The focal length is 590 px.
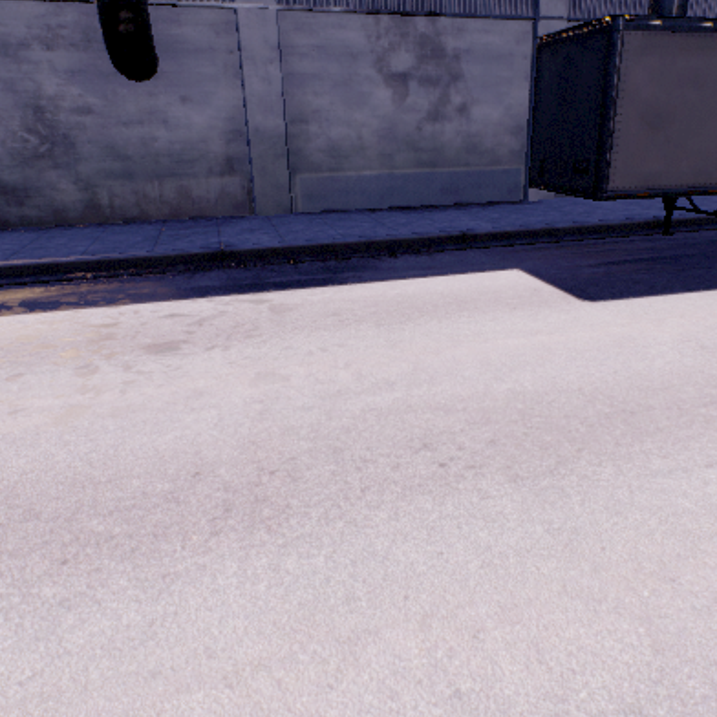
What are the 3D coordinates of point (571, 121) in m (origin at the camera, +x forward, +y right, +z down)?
(10.21, 3.88, -4.31)

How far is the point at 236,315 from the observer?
27.3 feet

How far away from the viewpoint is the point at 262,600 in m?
3.35

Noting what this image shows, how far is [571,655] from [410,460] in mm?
1963

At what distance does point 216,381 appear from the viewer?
620 cm

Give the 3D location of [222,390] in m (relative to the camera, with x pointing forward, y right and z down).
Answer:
(5.98, -1.34, 0.31)

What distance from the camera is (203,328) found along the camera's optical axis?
7836 mm

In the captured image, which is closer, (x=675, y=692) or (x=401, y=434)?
(x=675, y=692)

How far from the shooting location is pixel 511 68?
52.1ft

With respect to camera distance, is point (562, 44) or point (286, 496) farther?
point (562, 44)

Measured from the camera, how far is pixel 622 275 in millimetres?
9664

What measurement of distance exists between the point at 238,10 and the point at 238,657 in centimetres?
1468

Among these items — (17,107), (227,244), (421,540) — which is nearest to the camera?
(421,540)

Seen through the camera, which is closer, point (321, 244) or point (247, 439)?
point (247, 439)

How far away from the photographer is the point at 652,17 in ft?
28.9

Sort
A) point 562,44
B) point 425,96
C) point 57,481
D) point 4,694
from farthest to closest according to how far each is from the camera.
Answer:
point 425,96 → point 562,44 → point 57,481 → point 4,694

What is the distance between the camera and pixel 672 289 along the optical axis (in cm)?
874

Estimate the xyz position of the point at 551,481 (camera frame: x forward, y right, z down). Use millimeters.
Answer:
(4229, 1422, 899)

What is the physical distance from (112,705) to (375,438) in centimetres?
264

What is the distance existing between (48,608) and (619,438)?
415 cm

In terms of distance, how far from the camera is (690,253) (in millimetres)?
11084

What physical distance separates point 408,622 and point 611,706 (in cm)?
103

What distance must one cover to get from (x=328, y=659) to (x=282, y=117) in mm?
14213
